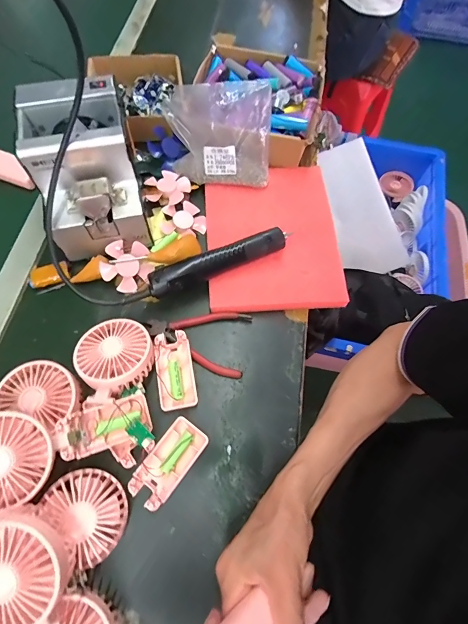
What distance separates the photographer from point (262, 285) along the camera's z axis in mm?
481

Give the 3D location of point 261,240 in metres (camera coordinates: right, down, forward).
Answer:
(0.037, -0.098, 0.457)

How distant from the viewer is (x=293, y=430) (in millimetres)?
408

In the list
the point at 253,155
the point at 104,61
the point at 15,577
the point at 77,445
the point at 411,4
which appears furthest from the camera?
the point at 411,4

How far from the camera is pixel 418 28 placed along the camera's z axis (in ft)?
5.28

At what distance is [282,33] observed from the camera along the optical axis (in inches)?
30.43

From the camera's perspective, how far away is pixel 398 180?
0.85m

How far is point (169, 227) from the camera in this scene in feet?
1.66

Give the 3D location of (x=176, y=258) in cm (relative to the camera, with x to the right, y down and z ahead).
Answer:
(-8.0, -7.5, 46.8)

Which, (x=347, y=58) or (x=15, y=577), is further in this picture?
(x=347, y=58)

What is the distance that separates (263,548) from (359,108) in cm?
122.7

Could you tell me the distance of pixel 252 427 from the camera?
0.41 metres

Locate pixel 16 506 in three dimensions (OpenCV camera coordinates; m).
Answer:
(-0.196, 0.175, 0.300)

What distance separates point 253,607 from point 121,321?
1.034 feet

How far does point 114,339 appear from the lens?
0.40 m

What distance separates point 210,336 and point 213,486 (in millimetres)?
184

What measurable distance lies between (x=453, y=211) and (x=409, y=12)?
143.3 cm

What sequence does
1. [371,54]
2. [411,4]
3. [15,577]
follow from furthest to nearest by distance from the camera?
1. [411,4]
2. [371,54]
3. [15,577]

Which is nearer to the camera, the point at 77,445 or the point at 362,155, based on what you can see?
the point at 77,445

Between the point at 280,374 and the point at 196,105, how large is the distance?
42.2 centimetres

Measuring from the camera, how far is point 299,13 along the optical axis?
74.2cm

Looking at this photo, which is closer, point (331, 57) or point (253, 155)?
point (253, 155)

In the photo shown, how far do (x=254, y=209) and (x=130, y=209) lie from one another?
0.19 metres
